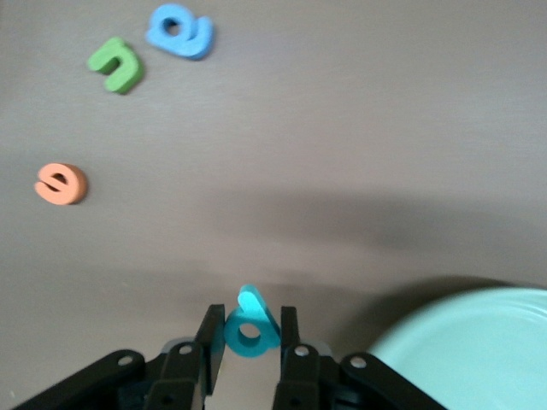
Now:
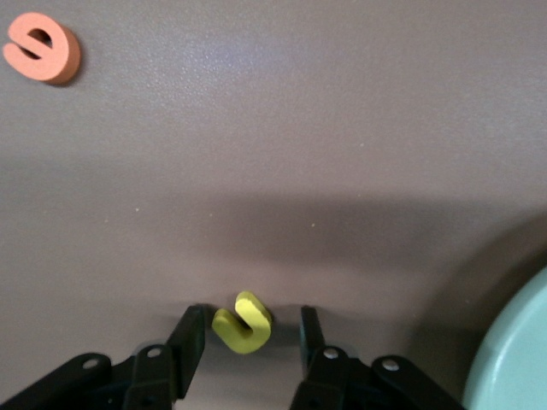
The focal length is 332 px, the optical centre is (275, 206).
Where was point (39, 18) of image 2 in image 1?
[58, 166]
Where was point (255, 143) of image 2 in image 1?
[206, 240]
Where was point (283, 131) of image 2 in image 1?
[224, 232]
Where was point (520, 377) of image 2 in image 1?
hidden
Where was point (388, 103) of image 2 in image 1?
[295, 214]
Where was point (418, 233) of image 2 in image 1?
[320, 299]
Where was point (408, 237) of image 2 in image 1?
[313, 301]
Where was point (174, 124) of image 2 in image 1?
[150, 228]
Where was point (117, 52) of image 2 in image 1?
[110, 181]
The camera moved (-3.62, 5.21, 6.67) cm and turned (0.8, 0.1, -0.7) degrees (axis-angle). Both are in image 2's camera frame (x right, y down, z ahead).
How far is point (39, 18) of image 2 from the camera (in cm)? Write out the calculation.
Match in image 1: (58, 166)
Lens distortion: small
Without the rotation = (58, 166) rotated by (-0.8, -0.1, 0.7) degrees = (58, 168)
Disparity in y = 168 − 18 = 150 px
Pixels from centre = 168 − 206 = -38 px
Depth = (focal length × move down − pixels from centre × move ahead) / disparity = (332 × 5.21 − (-38) × 6.67) / 150 = (1729.72 − (-253.46)) / 150 = 1983.18 / 150 = 13.2 cm
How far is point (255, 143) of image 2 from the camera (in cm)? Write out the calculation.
Match in image 1: (206, 240)
Lens distortion: small
Without the rotation = (206, 240) rotated by (-0.8, -0.1, 0.7) degrees = (205, 244)
Disparity in y = 244 − 143 = 101 px
Pixels from centre = 244 − 206 = 38 px
Depth = (focal length × move down − pixels from centre × move ahead) / disparity = (332 × 5.21 − 38 × 6.67) / 101 = (1729.72 − 253.46) / 101 = 1476.26 / 101 = 14.6 cm
